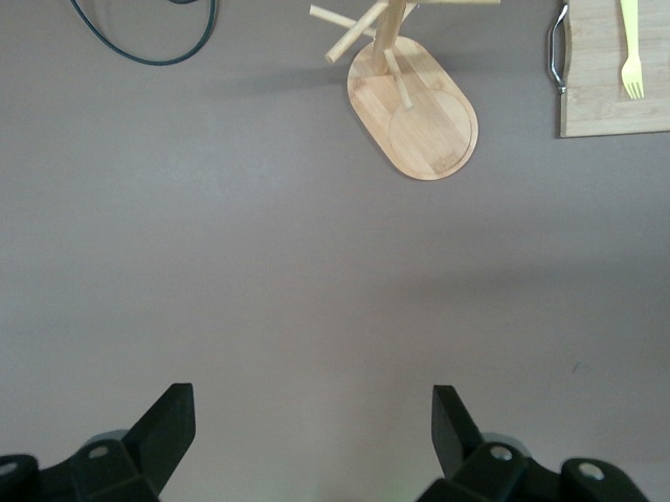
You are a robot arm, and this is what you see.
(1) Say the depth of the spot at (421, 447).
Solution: Close to 67.3 cm.
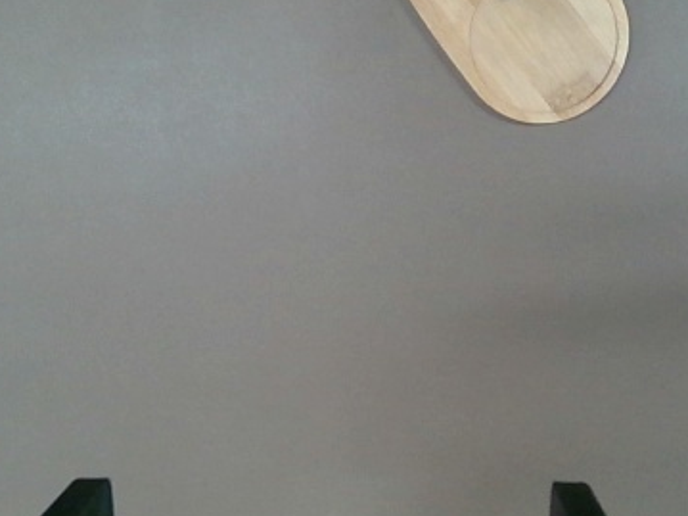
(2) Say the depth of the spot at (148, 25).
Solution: Close to 62.1 cm.
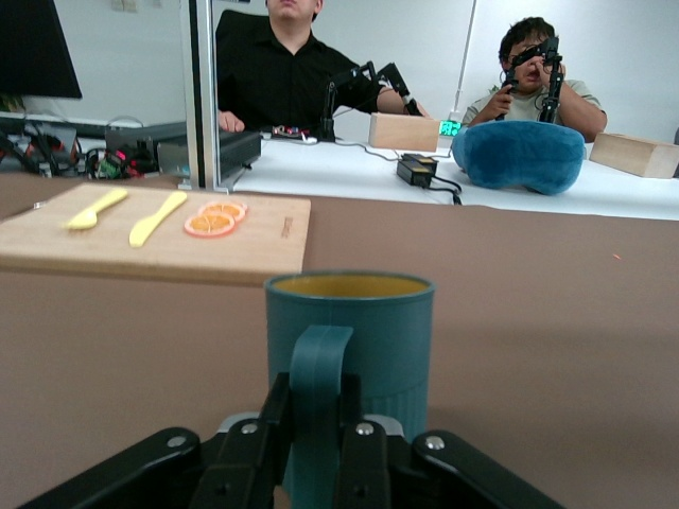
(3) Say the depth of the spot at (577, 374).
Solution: Close to 30.8 cm.
